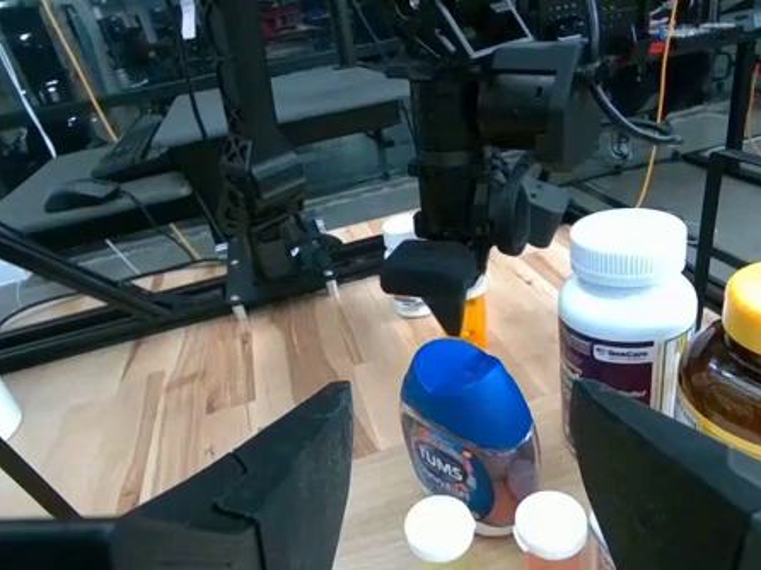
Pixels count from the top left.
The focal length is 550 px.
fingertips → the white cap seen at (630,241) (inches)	6.3
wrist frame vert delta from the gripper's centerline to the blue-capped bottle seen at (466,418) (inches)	2.7 down
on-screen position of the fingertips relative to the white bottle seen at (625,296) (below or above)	below
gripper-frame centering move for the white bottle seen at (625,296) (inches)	3.2 right; 1.0 down
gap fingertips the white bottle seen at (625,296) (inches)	6.2
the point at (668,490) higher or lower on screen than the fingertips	lower
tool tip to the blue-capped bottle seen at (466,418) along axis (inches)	4.1
